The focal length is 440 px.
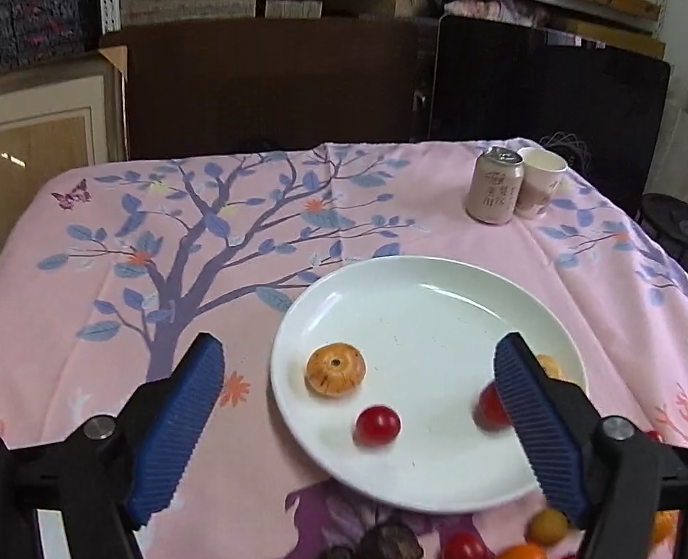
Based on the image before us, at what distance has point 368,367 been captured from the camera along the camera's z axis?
362mm

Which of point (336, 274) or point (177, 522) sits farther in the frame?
point (336, 274)

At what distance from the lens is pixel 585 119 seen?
1.215 meters

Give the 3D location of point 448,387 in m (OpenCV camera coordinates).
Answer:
(0.085, 0.091, 0.349)

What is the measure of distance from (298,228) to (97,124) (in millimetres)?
847

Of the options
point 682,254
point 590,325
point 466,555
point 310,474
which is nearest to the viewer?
point 466,555

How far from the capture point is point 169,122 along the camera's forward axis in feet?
3.531

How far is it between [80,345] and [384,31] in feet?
3.608

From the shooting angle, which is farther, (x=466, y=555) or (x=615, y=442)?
(x=466, y=555)

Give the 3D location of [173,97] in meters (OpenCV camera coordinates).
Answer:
(-0.468, -0.480, 1.045)

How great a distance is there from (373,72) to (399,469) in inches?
43.60

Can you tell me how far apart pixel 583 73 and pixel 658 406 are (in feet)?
3.966

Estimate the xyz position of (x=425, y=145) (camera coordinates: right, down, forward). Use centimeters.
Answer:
(14.0, -22.9, 71.9)

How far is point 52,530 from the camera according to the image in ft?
0.714

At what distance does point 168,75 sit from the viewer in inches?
39.87

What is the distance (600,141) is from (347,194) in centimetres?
117.3

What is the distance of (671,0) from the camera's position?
3.586 feet

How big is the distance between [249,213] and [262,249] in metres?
0.076

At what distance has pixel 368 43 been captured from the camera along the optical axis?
108.4 cm

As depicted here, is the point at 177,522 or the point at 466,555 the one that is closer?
the point at 466,555

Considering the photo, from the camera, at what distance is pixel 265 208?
1.783 ft

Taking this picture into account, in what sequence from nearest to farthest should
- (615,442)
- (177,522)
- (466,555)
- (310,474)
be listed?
(615,442), (466,555), (177,522), (310,474)

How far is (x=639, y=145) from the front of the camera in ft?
4.285
